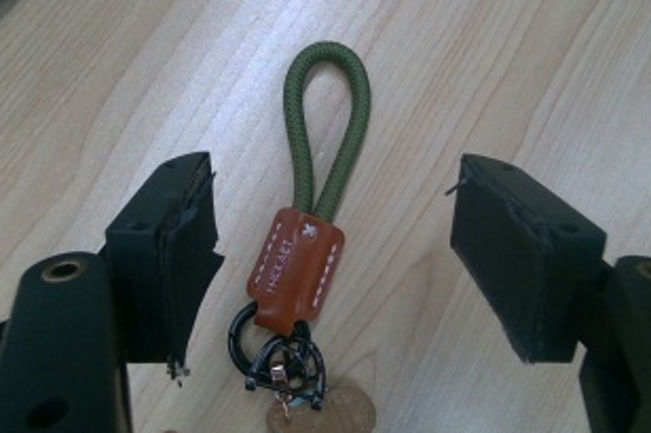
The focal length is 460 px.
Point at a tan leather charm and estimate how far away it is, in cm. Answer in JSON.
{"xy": [299, 260], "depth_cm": 15.2}
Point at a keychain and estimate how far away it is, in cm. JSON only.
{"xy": [318, 417], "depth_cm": 15.1}
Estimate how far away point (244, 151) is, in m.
0.167
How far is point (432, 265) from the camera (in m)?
0.165
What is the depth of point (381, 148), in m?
0.170
